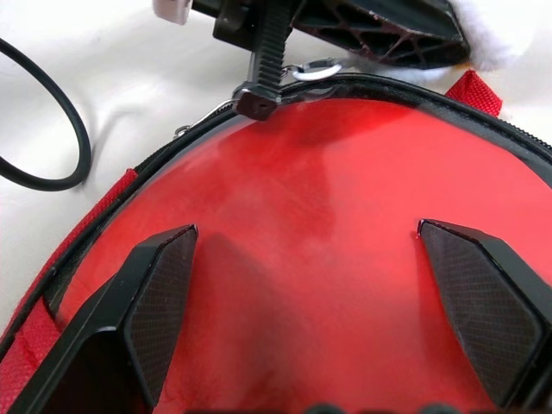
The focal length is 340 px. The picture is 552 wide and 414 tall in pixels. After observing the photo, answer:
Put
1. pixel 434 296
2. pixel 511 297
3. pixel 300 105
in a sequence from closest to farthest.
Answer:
1. pixel 511 297
2. pixel 434 296
3. pixel 300 105

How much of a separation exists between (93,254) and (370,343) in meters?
0.091

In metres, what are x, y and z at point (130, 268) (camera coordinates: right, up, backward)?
(-0.029, -0.013, -0.070)

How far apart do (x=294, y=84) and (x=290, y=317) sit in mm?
93

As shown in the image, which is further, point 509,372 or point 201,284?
point 201,284

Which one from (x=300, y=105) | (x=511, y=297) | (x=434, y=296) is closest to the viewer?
(x=511, y=297)

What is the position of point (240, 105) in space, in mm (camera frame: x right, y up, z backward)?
(-11, 37, -123)

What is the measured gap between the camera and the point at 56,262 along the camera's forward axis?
0.115 meters

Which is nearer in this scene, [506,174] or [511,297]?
[511,297]

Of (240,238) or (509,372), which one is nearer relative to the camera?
(509,372)

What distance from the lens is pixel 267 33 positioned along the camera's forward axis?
113 millimetres

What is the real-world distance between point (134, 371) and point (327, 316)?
0.052 metres

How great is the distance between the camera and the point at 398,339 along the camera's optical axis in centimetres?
9.0

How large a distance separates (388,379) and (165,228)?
0.260ft

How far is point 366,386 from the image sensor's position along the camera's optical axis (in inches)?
3.40

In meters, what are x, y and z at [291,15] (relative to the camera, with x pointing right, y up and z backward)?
(0.007, 0.065, -0.115)

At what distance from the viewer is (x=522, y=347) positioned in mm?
61

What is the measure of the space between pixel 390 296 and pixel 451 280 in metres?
0.017

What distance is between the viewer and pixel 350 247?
4.02 inches

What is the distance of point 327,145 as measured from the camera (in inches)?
4.73

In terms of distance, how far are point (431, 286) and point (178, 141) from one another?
10.2 cm

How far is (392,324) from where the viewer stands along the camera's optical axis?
9.2 cm

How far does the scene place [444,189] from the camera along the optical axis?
110 mm
